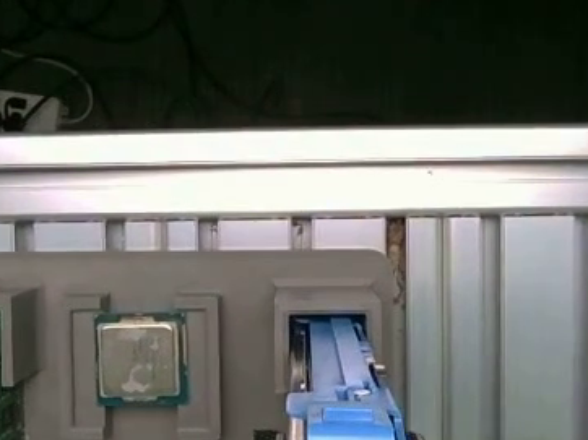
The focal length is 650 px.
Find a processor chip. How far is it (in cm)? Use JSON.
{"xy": [140, 346], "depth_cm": 25.4}
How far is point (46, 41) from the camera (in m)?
1.095
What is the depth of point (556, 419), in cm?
27.1
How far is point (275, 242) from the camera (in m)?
0.270
